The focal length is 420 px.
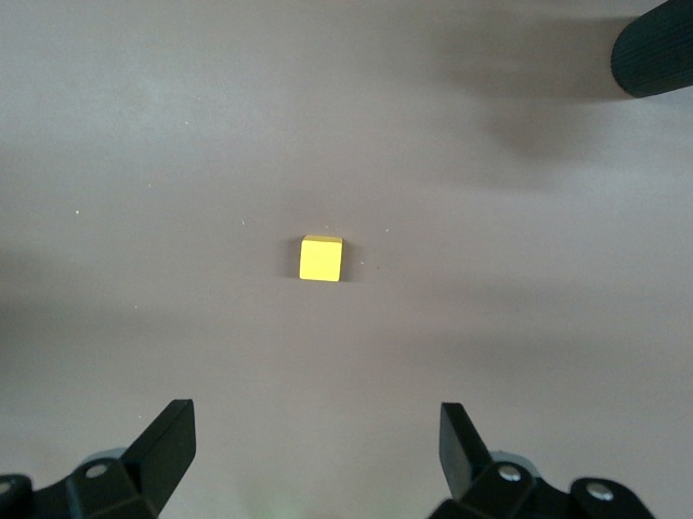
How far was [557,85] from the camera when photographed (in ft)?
1.723

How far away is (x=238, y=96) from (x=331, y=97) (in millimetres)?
117

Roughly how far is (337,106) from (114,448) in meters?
0.597

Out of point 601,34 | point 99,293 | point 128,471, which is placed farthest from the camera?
point 99,293

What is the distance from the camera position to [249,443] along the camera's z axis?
628 mm

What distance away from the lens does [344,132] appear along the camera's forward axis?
53.6 cm

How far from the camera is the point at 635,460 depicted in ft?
2.084

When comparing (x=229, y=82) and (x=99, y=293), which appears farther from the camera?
(x=99, y=293)

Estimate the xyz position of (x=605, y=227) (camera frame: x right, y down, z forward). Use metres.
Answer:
(0.347, -0.046, 0.562)

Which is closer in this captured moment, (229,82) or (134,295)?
(229,82)

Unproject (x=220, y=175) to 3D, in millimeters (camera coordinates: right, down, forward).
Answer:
(-168, -112, 546)

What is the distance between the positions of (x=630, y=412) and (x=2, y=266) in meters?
0.923

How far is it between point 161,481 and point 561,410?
2.087ft

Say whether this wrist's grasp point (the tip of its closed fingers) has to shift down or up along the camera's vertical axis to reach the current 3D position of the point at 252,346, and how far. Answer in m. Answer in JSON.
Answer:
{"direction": "down", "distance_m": 0.062}

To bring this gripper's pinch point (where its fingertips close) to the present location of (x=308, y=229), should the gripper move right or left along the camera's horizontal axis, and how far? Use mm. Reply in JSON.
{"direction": "left", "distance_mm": 44}

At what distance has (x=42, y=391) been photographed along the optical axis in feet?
1.998

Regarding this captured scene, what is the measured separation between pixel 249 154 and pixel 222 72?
0.103 metres

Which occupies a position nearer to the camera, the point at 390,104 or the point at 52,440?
the point at 390,104

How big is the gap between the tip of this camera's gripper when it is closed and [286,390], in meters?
0.471

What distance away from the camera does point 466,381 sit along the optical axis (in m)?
0.607

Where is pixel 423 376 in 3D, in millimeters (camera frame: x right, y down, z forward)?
(108, 168, 606)

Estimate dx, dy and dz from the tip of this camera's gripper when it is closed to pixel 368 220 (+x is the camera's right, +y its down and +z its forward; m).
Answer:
(0.037, -0.115, 0.396)

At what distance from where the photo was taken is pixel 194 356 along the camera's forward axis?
598mm

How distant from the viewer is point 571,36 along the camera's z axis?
20.21 inches

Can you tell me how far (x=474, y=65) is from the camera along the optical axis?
1.706 feet

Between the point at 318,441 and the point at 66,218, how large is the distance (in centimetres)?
47.3

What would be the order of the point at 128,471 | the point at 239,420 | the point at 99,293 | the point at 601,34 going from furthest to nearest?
the point at 239,420
the point at 99,293
the point at 601,34
the point at 128,471
